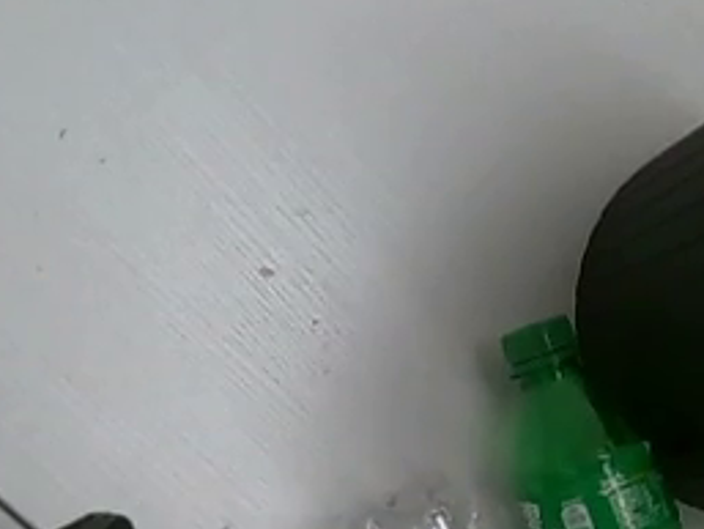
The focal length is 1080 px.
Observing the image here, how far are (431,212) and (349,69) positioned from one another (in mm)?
68

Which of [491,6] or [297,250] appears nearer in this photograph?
[297,250]

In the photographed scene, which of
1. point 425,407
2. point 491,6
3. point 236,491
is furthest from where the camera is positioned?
point 491,6

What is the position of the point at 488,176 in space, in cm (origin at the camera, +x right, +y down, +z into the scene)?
(6.1, -3.8, 48.0)

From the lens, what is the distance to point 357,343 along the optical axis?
44.7cm

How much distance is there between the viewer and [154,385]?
1.381 feet

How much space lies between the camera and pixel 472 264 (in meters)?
0.470

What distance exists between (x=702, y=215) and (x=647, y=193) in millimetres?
62

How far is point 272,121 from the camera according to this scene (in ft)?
1.498

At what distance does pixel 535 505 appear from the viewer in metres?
0.416

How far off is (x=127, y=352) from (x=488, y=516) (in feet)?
0.535

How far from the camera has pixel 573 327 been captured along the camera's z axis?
0.435 meters

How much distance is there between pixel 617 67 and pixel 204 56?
19.2cm

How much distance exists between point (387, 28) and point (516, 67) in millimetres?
61

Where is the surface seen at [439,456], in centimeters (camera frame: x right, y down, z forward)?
(3.7, 8.1, 44.7)

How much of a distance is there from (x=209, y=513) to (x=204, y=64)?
179 millimetres

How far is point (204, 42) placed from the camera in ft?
1.494

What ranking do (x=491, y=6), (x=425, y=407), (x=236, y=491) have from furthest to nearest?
(x=491, y=6), (x=425, y=407), (x=236, y=491)

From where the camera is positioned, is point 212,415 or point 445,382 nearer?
point 212,415

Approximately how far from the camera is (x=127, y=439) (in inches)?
16.27

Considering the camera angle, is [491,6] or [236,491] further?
[491,6]

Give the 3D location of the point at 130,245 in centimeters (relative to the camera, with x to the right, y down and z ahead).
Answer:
(-8.4, -0.6, 43.0)

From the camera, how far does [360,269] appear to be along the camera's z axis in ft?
1.492
